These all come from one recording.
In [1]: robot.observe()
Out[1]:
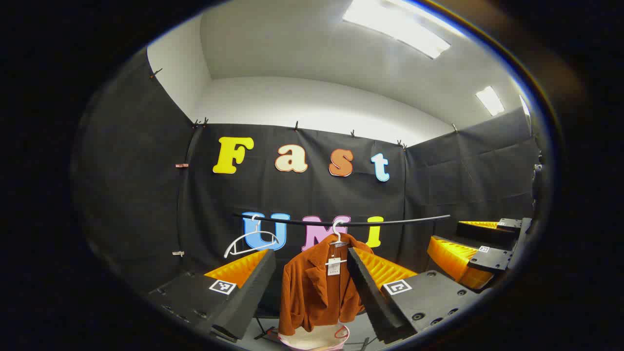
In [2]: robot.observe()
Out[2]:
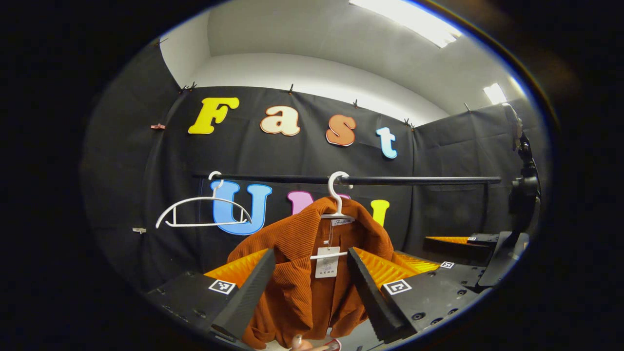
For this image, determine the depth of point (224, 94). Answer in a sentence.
Relative to the camera, point (224, 94) sits at a depth of 79.5 centimetres.
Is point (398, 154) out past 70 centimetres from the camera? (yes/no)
yes
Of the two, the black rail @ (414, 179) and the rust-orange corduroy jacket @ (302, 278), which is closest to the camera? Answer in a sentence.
Between the black rail @ (414, 179) and the rust-orange corduroy jacket @ (302, 278), the one closer to the camera is the rust-orange corduroy jacket.
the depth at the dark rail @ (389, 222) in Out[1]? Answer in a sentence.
The dark rail @ (389, 222) in Out[1] appears at a camera distance of 48.9 centimetres.
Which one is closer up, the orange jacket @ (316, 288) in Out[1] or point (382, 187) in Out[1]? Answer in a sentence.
The nearer to the camera, of the orange jacket @ (316, 288) in Out[1] and point (382, 187) in Out[1], is the orange jacket @ (316, 288) in Out[1].
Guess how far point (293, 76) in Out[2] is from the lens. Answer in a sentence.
The distance from the camera to point (293, 76) in Out[2] comes out to 137.9 centimetres.
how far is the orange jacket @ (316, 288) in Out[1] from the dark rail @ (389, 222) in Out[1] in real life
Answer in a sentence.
Taking depth into account, the dark rail @ (389, 222) in Out[1] and the orange jacket @ (316, 288) in Out[1] are 37.4 centimetres apart.
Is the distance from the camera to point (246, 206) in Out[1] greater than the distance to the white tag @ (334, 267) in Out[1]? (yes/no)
yes
